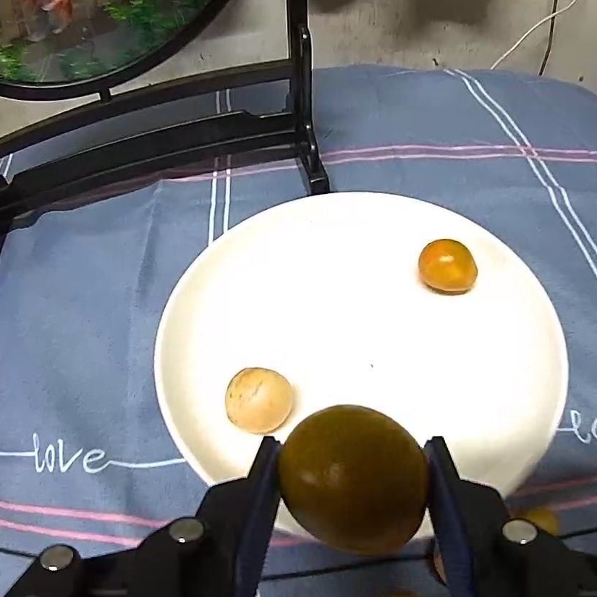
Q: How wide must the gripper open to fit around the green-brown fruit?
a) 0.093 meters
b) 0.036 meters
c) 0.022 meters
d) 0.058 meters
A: b
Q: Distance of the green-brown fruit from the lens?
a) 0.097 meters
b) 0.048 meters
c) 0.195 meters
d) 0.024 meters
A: a
